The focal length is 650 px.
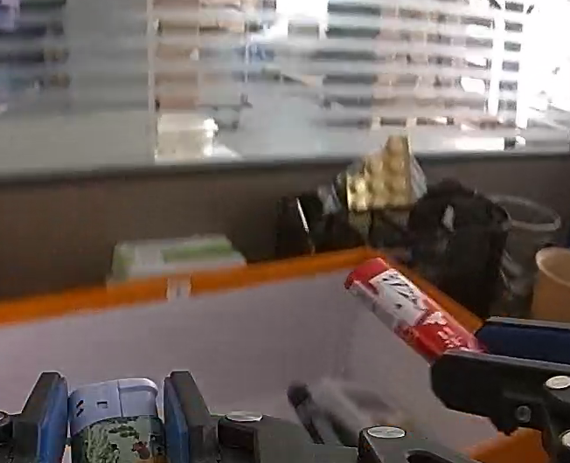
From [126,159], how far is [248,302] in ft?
0.541

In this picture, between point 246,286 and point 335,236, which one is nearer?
point 246,286

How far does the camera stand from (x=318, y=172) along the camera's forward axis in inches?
22.22

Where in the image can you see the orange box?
(50, 317)

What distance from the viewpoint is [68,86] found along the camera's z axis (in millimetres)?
457

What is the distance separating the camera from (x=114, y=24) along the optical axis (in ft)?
1.495

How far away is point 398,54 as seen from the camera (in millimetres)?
569

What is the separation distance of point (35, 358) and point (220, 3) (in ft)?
0.986

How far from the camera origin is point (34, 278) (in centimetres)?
48.9

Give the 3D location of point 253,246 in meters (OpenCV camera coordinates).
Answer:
(-0.027, 0.013, 0.560)

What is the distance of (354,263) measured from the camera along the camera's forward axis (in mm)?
451

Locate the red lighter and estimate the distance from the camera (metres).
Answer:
[406,308], 0.204 metres

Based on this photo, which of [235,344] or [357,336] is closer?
[235,344]

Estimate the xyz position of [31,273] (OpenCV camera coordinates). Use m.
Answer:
(-0.199, 0.034, 0.486)

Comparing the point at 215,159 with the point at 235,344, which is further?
the point at 215,159

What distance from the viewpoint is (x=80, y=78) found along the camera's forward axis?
1.509 feet

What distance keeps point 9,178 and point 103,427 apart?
1.257 ft

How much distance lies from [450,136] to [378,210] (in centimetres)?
13.4

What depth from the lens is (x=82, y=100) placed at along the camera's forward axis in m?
0.466
